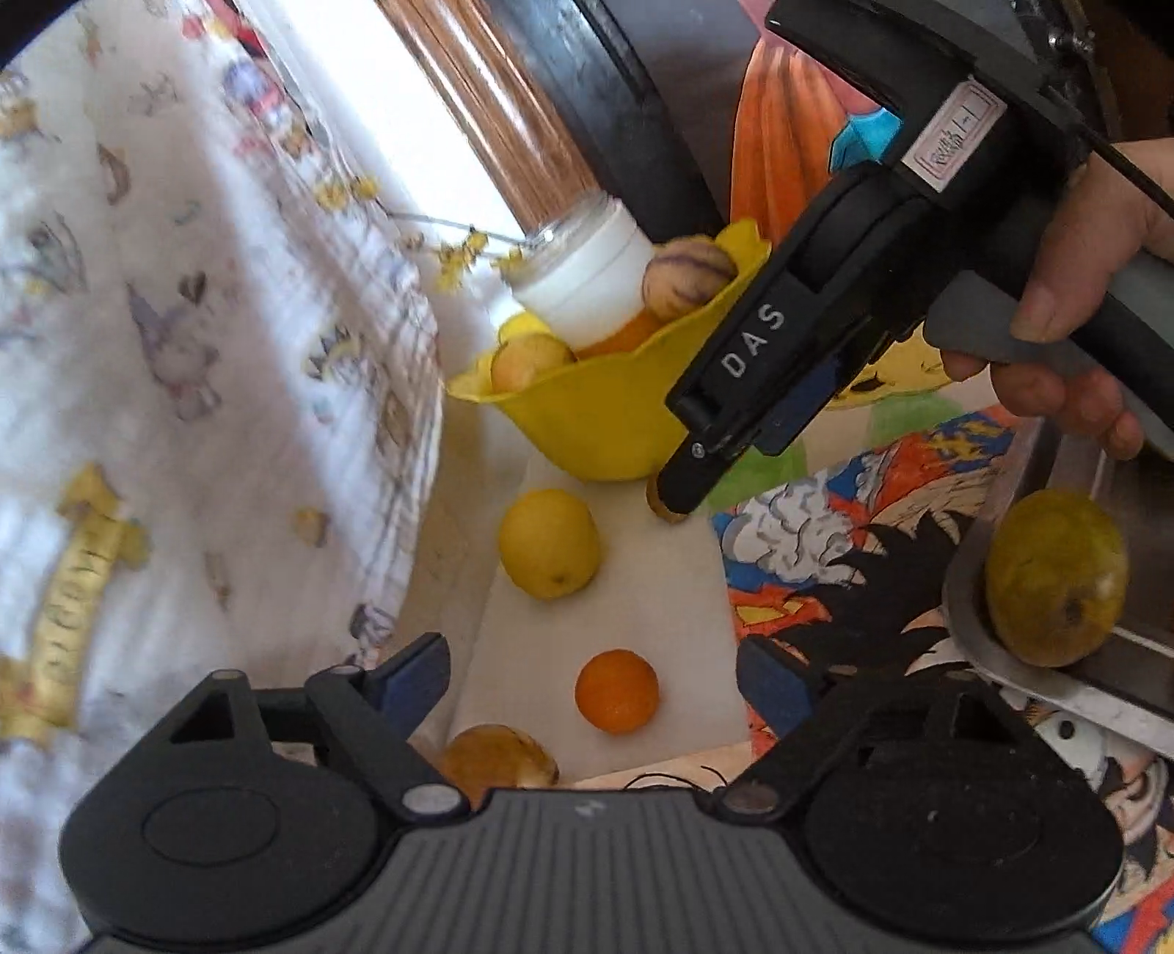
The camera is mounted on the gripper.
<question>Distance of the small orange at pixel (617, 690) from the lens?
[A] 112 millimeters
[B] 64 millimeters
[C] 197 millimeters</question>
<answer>[C] 197 millimeters</answer>
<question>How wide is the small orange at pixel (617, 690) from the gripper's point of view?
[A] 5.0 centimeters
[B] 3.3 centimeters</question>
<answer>[B] 3.3 centimeters</answer>
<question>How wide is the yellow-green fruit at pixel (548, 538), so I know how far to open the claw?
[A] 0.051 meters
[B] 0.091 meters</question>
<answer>[A] 0.051 meters</answer>
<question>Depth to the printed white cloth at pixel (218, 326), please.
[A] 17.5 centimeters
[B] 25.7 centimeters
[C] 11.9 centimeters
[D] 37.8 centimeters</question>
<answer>[A] 17.5 centimeters</answer>
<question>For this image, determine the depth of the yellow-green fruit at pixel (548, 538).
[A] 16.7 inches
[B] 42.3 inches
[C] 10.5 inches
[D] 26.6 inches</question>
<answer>[C] 10.5 inches</answer>
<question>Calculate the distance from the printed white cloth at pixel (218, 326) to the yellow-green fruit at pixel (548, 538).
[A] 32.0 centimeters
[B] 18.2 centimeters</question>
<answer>[B] 18.2 centimeters</answer>
